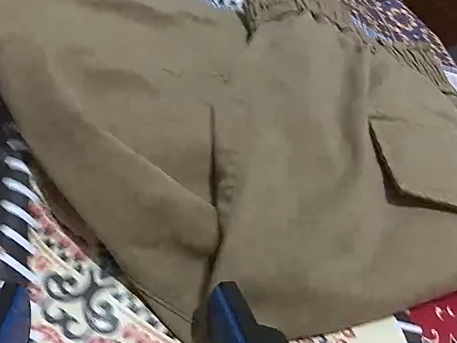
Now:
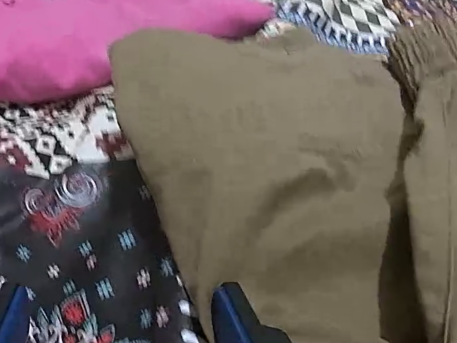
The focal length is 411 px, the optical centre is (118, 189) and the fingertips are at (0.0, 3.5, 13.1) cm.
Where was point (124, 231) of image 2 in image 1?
out of view
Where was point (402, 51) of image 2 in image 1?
[251, 2]
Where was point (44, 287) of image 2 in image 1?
out of view
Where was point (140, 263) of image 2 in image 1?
out of view
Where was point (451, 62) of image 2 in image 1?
[291, 8]
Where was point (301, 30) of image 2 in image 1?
out of view
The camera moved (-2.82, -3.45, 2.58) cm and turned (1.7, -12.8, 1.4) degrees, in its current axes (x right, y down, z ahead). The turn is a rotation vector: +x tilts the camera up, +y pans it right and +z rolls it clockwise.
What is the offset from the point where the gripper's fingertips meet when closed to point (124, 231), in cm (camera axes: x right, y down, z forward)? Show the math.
In image 1: out of view, so can't triangulate
Estimated depth ~ 17.0 cm
Right of the camera = (x - centre x) * depth / focal length = (124 - 118) * 17.0 / 411 = 0.2 cm
Down from the camera = (y - centre y) * depth / focal length = (231 - 189) * 17.0 / 411 = 1.7 cm
From the fingertips = (right, down, depth) - fingertips = (0.2, 1.7, 17.0) - (0.0, 3.5, 13.1) = (0.2, -1.8, 3.9) cm
Would closing now pinch that exact spot? no
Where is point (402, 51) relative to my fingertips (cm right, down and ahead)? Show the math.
In image 1: (251, 2)
Lens distortion: too large to triangulate
Estimated depth ~ 17.0 cm
Right of the camera ~ 15.0 cm
Down from the camera ~ -7.3 cm
From the fingertips = (right, down, depth) - fingertips = (15.0, -7.3, 17.0) - (0.0, 3.5, 13.1) = (15.0, -10.8, 3.9) cm
Would closing now pinch that exact spot? no
